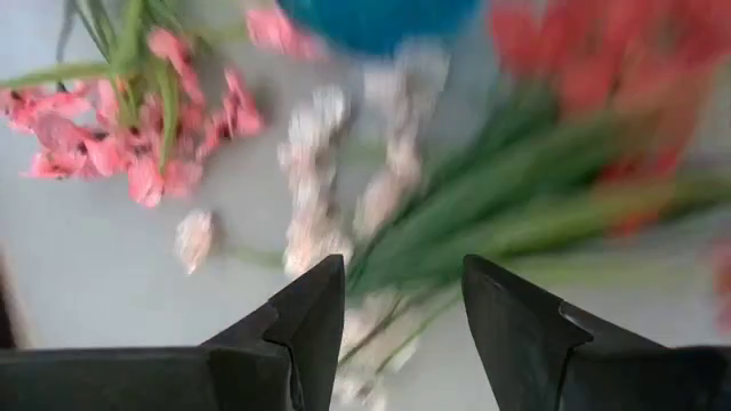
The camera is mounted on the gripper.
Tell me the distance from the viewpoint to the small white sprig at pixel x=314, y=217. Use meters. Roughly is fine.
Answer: 0.19 meters
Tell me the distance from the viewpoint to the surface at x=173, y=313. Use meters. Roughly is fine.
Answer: 0.22 meters
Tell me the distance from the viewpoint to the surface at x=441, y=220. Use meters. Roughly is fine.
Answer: 0.15 meters
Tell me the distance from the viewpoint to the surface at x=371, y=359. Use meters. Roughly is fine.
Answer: 0.18 meters
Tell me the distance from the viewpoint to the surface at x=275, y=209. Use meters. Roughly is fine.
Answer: 0.20 meters
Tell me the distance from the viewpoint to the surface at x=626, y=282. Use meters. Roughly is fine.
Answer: 0.15 meters
